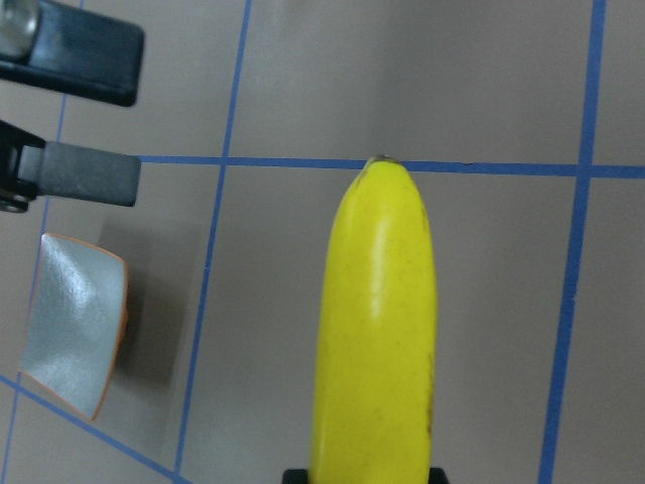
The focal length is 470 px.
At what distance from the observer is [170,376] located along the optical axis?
1.966 feet

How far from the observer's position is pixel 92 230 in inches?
28.54

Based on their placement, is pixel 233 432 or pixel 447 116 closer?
pixel 447 116

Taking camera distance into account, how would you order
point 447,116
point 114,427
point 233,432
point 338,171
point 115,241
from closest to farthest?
point 447,116
point 338,171
point 233,432
point 114,427
point 115,241

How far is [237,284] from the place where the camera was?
0.56 metres

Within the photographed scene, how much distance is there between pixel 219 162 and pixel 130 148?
0.620ft

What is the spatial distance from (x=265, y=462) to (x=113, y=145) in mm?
515

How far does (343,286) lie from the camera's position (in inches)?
5.59

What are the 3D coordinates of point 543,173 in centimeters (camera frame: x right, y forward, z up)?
(18.6, 39.2, 5.6)

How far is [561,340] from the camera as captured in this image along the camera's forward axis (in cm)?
37.1

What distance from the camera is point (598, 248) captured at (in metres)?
0.36

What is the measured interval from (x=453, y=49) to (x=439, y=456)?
14.82 inches

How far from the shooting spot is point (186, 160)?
627 millimetres

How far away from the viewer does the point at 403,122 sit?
0.47 meters

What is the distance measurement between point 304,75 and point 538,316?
357 mm

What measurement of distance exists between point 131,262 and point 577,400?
1.869 feet

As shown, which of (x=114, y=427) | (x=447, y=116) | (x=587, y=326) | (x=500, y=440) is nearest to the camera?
(x=587, y=326)

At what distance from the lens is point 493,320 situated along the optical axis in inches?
15.76

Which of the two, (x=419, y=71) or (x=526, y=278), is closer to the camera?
(x=526, y=278)

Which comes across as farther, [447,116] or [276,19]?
[276,19]

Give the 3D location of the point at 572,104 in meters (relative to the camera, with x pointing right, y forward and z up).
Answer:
(0.208, 0.386, 0.113)

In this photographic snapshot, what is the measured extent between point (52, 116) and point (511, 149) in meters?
0.78

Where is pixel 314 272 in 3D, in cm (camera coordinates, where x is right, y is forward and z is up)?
(-0.9, 50.1, -3.5)
